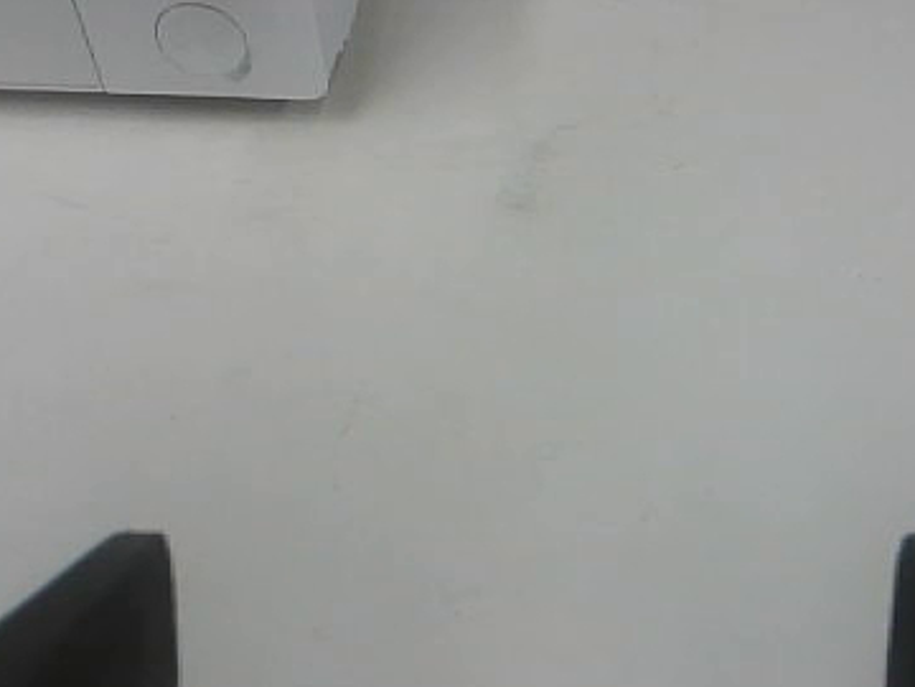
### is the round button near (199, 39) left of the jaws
yes

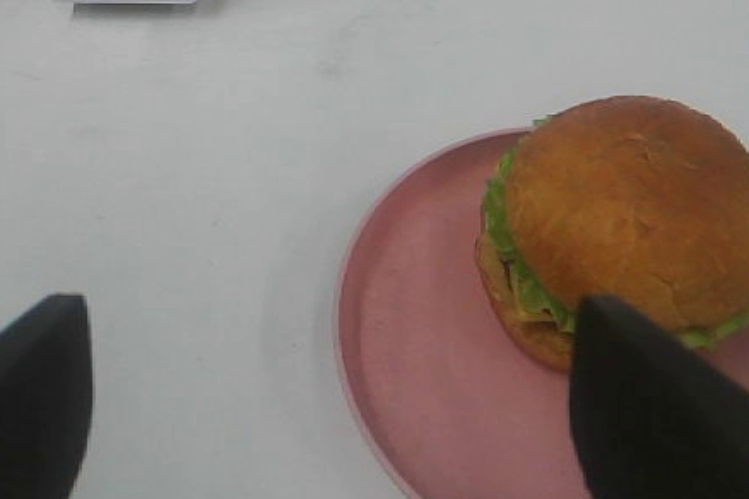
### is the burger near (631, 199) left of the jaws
no

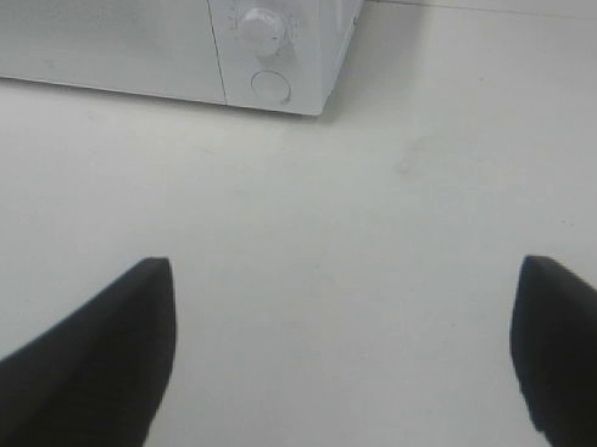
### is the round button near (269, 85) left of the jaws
yes

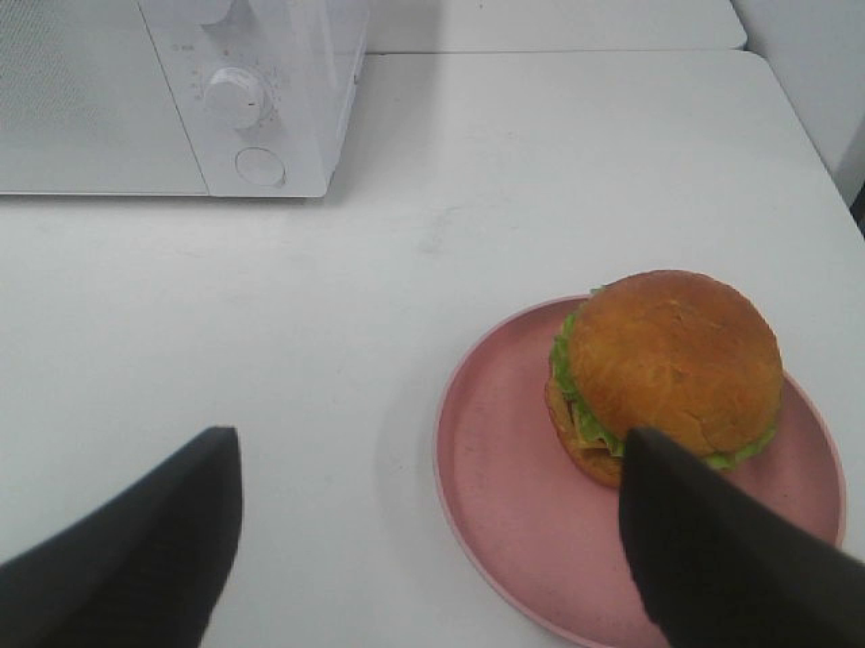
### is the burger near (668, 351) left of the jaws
no

